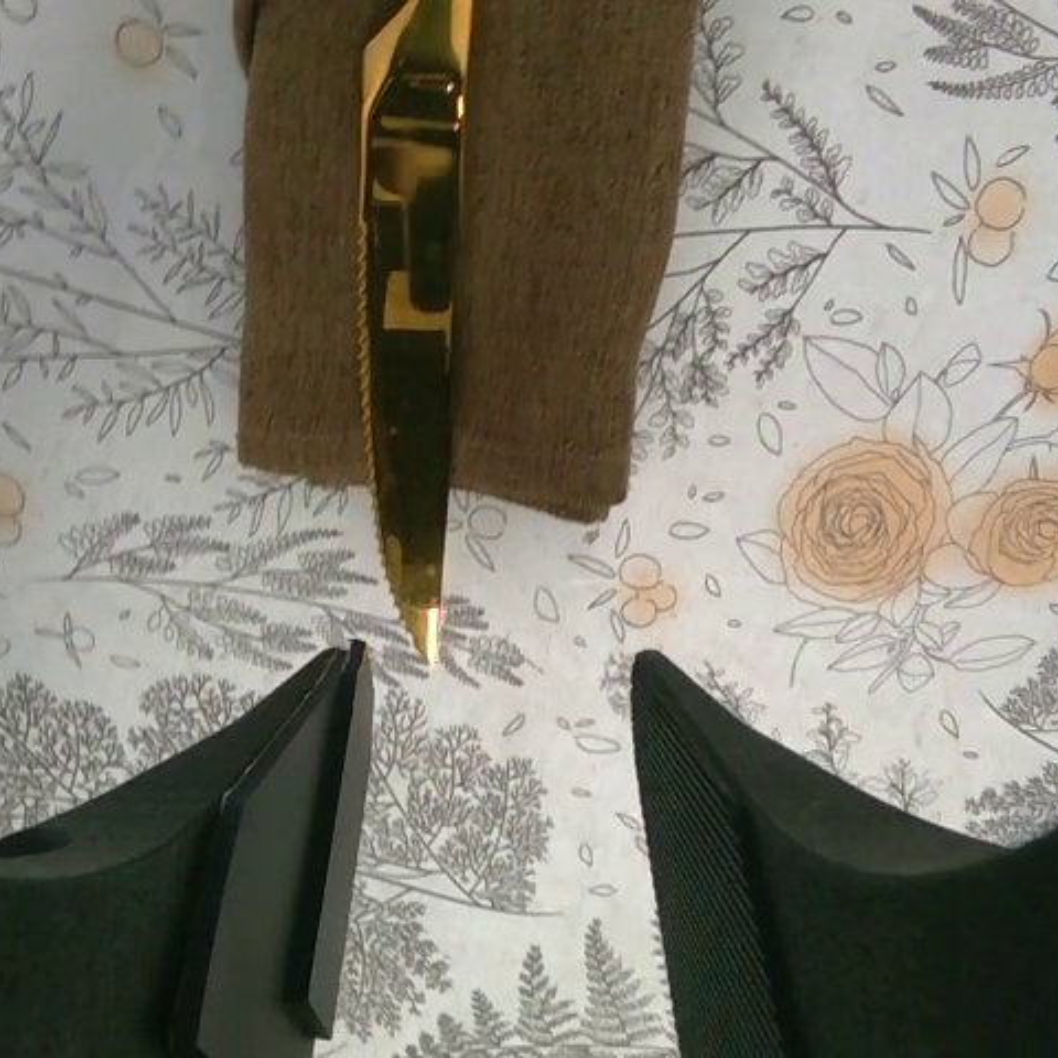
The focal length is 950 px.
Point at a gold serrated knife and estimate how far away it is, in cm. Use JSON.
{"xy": [411, 56], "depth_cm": 16.0}
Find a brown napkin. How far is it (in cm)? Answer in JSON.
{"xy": [578, 60], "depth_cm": 15.9}
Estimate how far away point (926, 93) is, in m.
0.187
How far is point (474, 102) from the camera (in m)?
0.165
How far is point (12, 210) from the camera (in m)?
0.187
